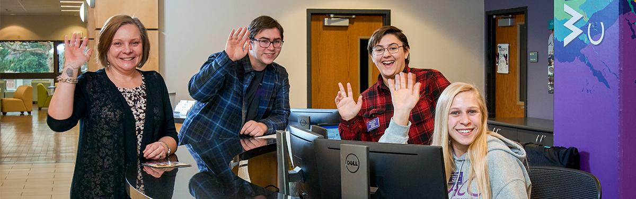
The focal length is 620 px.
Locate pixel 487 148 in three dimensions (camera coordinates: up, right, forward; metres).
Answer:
(-0.17, 0.59, 2.15)

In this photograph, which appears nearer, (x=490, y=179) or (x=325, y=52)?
(x=490, y=179)

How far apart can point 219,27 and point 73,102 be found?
4.84 meters

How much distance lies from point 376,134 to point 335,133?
77 centimetres

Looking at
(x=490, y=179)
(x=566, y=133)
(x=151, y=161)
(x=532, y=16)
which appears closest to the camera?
(x=490, y=179)

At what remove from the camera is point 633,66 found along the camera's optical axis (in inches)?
142

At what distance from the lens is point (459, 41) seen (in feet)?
25.0

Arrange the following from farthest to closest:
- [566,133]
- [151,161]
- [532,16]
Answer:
[532,16] → [566,133] → [151,161]

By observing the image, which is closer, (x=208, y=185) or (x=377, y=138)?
(x=208, y=185)

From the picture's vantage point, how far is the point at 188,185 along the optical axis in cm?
213

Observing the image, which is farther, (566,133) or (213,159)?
(566,133)

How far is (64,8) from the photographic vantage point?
1709 cm

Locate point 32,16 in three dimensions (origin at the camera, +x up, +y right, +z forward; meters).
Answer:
(2.68, -9.19, 19.86)

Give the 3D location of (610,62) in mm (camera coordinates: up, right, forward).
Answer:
(219, 1725, 3643)

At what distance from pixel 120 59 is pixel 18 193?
15.2 feet

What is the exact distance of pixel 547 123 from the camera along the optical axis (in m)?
6.29

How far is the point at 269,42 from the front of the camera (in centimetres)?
330

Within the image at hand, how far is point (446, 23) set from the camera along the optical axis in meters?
7.57

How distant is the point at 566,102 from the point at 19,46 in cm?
2027

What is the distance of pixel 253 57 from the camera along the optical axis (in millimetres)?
3385

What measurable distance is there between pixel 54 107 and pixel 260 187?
89 cm

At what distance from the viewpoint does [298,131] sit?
2262 mm

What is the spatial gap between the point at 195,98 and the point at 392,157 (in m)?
1.75
